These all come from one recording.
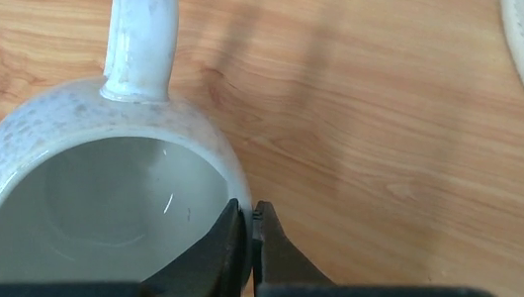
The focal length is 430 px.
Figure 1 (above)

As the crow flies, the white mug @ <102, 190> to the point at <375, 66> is 12.2 cm.
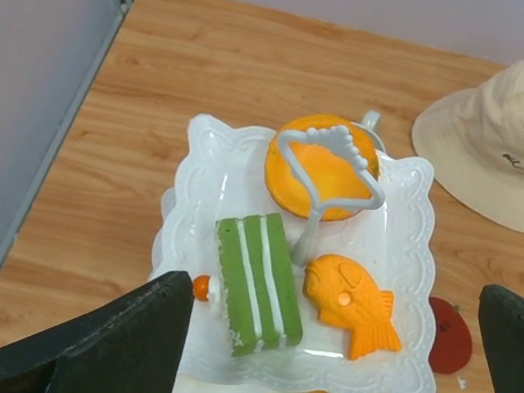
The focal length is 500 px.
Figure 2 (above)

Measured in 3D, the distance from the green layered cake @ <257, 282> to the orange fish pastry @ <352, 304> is 5.0 cm.
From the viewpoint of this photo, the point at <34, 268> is 53.7 cm away.
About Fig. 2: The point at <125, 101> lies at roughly 64.7 cm from the camera.
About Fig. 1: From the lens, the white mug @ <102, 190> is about 17.2 cm away.
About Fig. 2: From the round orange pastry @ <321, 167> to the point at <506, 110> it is 36.6 cm.
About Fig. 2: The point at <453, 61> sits 71.0 cm from the camera.
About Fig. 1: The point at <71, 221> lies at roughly 16.5 cm from the camera.
